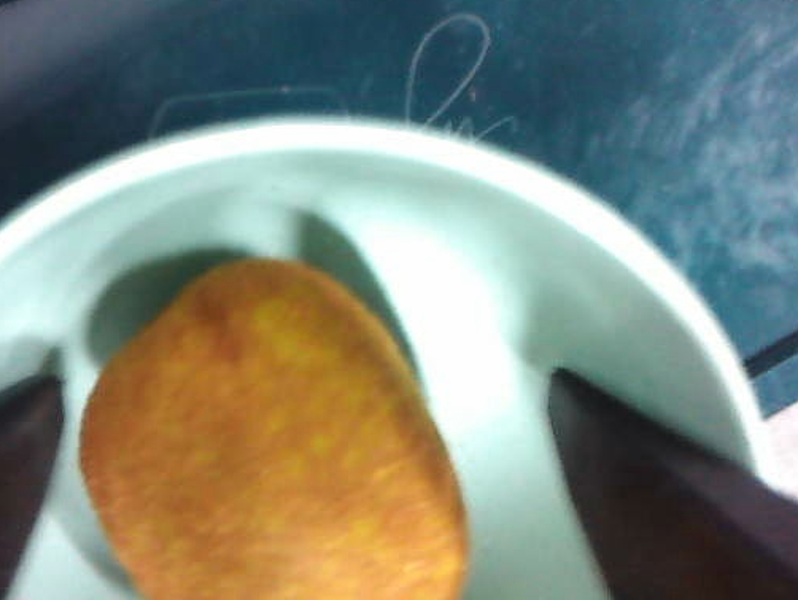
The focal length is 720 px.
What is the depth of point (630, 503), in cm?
9.6
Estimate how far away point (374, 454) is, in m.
0.108
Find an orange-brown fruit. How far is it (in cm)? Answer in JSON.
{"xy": [266, 433], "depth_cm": 10.6}
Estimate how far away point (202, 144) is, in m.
0.102
